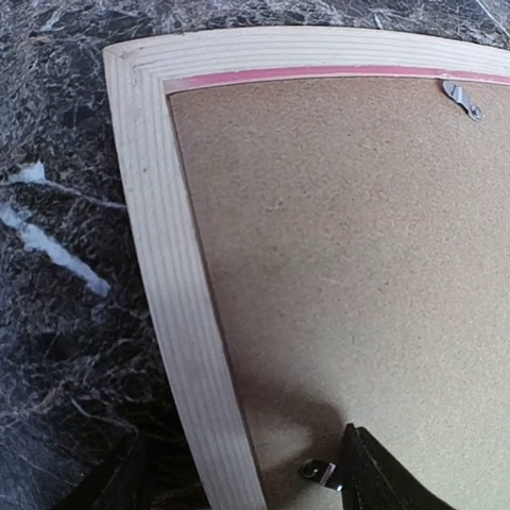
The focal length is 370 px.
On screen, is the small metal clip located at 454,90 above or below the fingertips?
above

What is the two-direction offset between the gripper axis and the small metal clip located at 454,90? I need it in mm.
83 to the right, then 99 up

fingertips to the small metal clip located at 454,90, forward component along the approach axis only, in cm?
7.2

